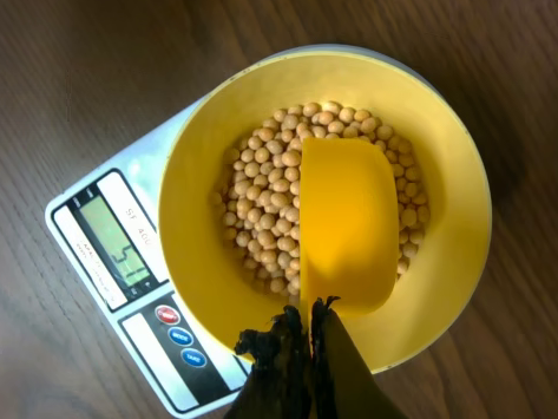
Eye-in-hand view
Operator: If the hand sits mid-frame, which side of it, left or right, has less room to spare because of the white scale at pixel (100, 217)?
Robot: left
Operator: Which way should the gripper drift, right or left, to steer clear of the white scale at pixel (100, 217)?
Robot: right
